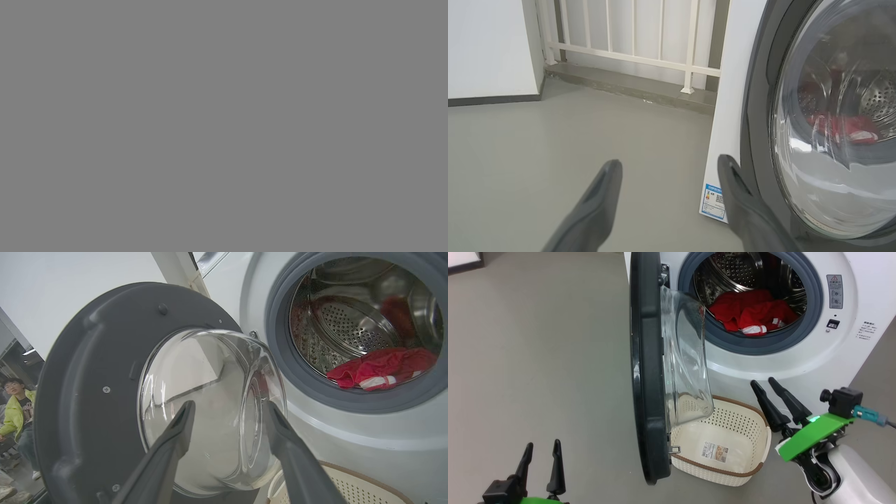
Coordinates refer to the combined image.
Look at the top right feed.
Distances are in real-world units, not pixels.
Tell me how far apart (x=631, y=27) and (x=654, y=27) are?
14.5cm

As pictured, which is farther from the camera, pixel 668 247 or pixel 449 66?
pixel 449 66

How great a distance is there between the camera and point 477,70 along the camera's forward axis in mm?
1234

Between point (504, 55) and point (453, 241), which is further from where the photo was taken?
point (504, 55)

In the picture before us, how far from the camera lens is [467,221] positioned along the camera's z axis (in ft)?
2.091

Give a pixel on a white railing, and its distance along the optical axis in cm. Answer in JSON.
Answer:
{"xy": [634, 8], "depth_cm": 129.3}

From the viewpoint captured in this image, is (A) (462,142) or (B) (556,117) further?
(B) (556,117)

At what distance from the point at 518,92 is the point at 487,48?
25.4cm

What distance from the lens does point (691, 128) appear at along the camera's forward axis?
1.153 meters

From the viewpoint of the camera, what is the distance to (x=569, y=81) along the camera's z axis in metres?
1.578

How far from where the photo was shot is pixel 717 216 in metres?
0.689

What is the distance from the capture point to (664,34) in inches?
52.07

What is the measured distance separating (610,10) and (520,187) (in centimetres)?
103.8

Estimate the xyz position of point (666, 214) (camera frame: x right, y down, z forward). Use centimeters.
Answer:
(-1.7, 24.7, 70.7)

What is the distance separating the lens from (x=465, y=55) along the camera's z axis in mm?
1190

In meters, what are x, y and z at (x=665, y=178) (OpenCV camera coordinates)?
(-0.024, 0.177, 0.842)

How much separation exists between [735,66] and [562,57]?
1543 mm

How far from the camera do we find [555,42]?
5.092ft
